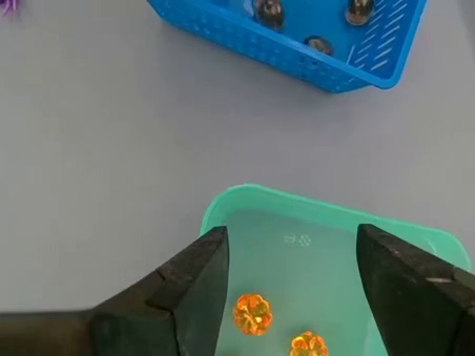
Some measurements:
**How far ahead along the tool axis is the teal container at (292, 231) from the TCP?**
3.8 inches.

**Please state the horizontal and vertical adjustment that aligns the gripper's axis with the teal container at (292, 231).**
Right: 0.4 inches, then down: 1.7 inches.

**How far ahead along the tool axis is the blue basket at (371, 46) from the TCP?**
5.0 inches.

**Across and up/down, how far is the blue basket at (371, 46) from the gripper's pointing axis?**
Right: 2.2 inches, then up: 2.5 inches.

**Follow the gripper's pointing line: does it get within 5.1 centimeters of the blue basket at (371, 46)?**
No.

